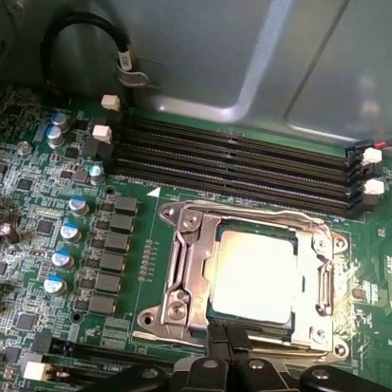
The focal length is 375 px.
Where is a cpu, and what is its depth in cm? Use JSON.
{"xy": [258, 275], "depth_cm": 18.1}
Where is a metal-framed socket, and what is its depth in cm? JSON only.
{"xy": [177, 285], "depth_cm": 17.7}
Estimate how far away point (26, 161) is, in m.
0.196
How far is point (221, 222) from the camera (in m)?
0.194
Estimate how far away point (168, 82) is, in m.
0.206
